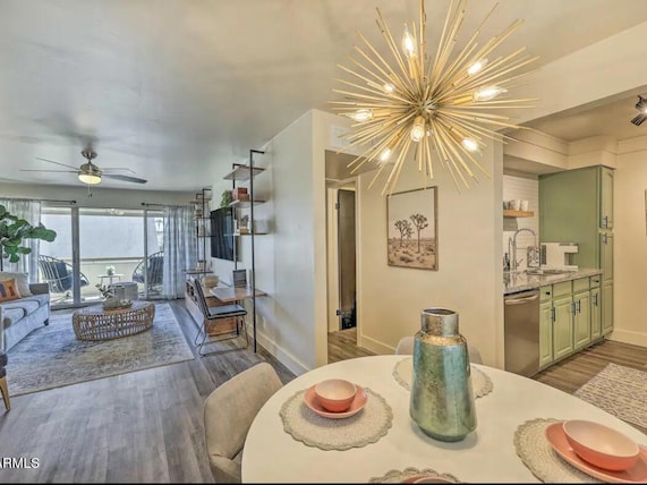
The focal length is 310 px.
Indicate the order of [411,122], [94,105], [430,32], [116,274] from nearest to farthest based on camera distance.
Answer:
[411,122]
[430,32]
[94,105]
[116,274]

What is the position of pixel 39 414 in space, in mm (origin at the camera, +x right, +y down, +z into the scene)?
(-2199, 1325, 2358)

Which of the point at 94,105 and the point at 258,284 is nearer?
the point at 94,105

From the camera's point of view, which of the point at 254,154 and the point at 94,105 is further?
the point at 254,154

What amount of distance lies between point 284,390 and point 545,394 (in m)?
1.10

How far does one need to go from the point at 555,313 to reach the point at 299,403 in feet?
9.81

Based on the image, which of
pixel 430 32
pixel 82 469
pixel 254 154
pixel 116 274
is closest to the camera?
pixel 82 469

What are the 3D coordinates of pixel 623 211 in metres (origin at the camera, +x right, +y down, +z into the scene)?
(3.64, -0.38, 3.84)

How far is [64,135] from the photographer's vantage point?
10.4 ft

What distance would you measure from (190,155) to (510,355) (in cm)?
420

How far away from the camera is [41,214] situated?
5.68 meters

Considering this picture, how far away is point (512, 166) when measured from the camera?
11.4 ft

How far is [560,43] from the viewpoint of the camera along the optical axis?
191 cm

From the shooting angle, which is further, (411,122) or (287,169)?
(287,169)

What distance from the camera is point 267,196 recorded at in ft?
12.3

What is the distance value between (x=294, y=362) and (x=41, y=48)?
304 centimetres

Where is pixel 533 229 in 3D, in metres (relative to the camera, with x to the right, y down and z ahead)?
(2.67, -0.17, 4.01)

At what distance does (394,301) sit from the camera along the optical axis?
10.7 ft

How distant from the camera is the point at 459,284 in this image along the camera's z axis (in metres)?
2.69

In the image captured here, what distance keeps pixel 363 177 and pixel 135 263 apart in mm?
5588

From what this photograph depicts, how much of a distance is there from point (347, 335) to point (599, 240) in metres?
3.20

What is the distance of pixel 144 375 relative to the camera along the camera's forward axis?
3.02m

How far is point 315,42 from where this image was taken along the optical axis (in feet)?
6.09
